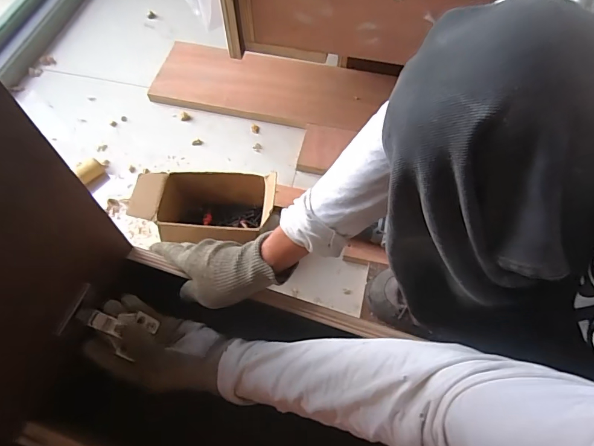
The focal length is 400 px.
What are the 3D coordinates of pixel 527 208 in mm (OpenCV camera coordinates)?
(116, -7, 202)

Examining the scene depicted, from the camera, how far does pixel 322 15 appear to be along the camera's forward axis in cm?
57.8

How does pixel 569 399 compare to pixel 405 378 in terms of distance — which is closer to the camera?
pixel 569 399

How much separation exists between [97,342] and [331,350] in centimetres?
26.9

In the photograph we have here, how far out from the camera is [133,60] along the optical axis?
89.2 centimetres

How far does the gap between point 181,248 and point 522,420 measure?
1.237 feet

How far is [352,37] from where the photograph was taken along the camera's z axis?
1.957ft

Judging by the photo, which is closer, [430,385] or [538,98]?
[538,98]

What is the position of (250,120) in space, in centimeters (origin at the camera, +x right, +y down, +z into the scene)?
(-9.3, -20.4, 80.2)

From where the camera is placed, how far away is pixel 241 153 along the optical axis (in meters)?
0.765

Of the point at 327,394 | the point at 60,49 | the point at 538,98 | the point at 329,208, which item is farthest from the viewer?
the point at 60,49

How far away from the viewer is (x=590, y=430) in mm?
196

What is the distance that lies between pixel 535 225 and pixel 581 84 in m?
0.068

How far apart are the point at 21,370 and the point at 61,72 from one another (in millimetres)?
668

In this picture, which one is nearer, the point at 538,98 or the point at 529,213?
the point at 538,98

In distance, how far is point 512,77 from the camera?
0.591ft

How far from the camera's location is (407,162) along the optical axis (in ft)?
0.755

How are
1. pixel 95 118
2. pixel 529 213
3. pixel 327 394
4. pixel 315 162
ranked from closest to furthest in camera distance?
pixel 529 213, pixel 327 394, pixel 315 162, pixel 95 118

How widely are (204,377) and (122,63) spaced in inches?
28.97

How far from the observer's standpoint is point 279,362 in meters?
0.408

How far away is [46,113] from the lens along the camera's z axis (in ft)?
2.589

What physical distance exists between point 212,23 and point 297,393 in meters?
0.578

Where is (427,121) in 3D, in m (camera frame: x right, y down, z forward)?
(0.068, -0.053, 0.210)
